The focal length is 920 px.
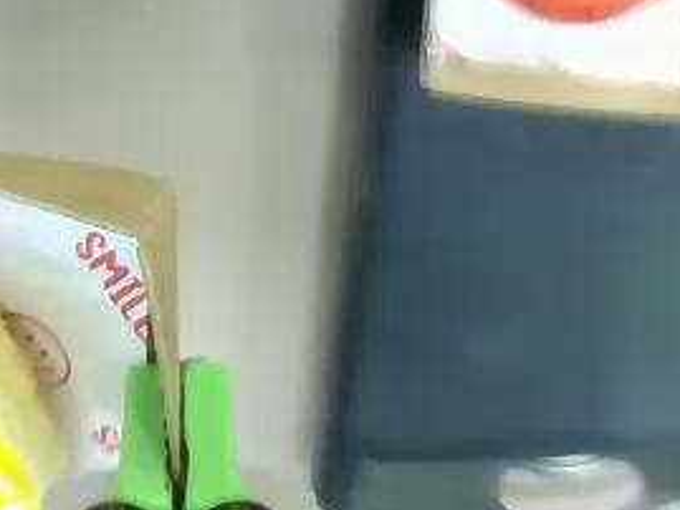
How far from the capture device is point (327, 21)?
352 mm

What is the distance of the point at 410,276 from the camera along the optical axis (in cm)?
40.6

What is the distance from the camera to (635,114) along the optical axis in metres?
0.35

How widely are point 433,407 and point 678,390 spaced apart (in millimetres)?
137

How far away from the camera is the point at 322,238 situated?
0.40 metres

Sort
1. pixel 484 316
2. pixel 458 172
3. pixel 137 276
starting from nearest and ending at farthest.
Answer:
1. pixel 137 276
2. pixel 458 172
3. pixel 484 316

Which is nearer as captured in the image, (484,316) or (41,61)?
(41,61)

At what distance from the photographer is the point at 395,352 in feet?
1.39

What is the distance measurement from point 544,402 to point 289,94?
0.678ft

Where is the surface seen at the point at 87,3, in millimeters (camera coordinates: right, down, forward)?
(-96, -97, 334)

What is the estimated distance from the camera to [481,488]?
469 mm

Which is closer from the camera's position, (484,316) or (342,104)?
(342,104)

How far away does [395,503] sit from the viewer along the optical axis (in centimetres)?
45.4

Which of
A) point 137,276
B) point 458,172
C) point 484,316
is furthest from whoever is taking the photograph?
point 484,316

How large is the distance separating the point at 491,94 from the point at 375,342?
135 millimetres

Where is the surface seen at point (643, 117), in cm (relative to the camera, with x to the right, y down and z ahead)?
(13.4, -5.7, 38.5)

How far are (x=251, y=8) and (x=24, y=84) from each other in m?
0.10

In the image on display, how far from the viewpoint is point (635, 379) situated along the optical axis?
1.502 ft

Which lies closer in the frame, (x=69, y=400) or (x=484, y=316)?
(x=69, y=400)

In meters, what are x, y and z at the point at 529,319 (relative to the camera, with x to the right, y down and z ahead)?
(0.090, 0.031, 0.427)

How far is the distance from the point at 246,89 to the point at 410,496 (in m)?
0.22

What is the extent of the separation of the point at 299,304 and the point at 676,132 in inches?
7.32

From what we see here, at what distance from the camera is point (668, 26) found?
0.36m
